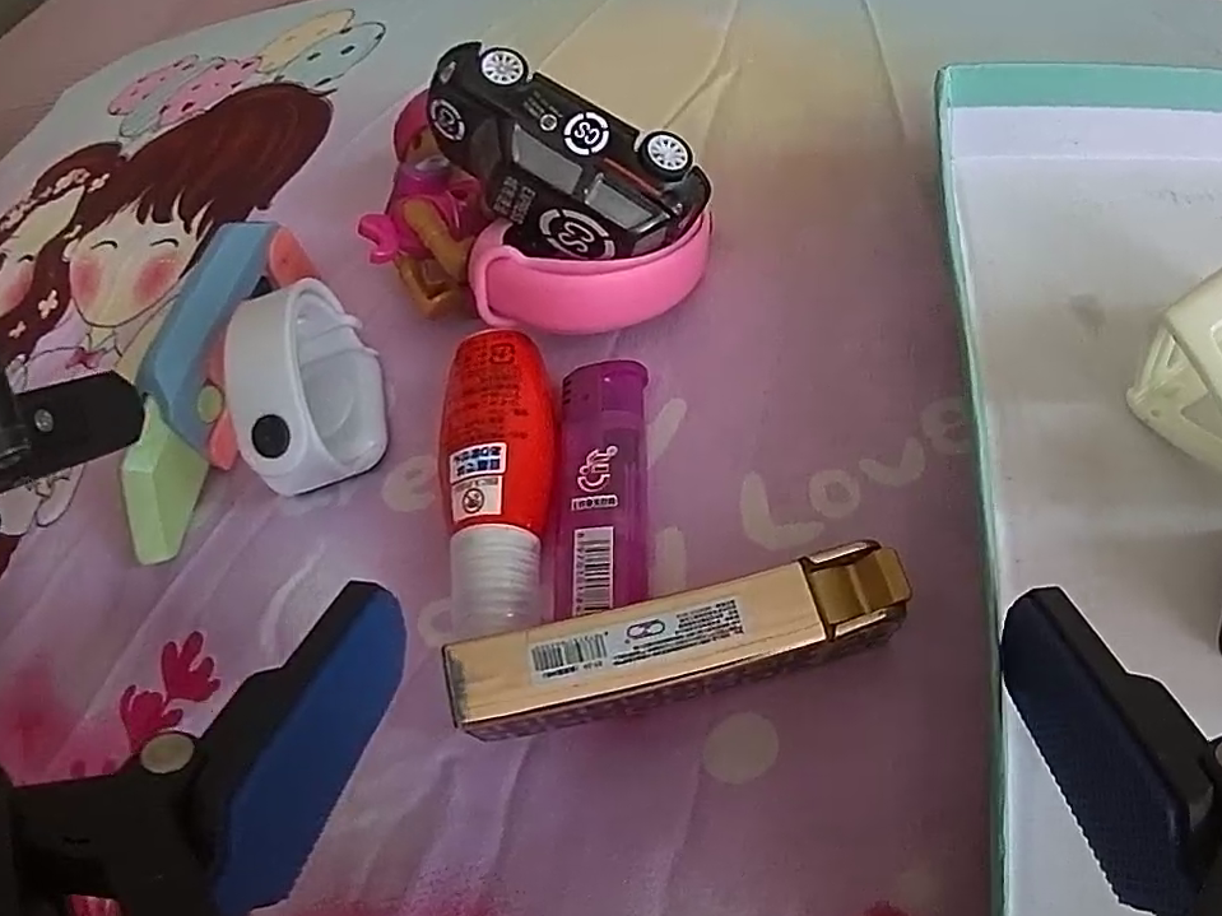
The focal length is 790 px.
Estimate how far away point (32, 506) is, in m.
0.19
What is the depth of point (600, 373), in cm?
17.8
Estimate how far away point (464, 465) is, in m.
0.16
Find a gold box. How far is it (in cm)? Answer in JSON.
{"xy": [668, 646], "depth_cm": 12.3}
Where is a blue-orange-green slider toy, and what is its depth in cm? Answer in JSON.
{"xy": [185, 387], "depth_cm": 17.3}
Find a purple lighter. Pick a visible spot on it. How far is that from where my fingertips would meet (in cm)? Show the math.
Where the fingertips would meet: pixel (702, 585), depth ~ 12.9 cm
Purple lighter: pixel (599, 488), depth ~ 16.1 cm
Ahead = object depth - fingertip depth = 16.1 - 12.9 = 3.2 cm
Right of the fingertips ~ -2.1 cm
Down from the fingertips ~ -1.2 cm
Distance = sqrt(ahead**2 + right**2 + down**2) = sqrt(3.2**2 + (-2.1)**2 + (-1.2)**2) = 4.0 cm
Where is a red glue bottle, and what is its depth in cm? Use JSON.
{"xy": [498, 464], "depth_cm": 16.1}
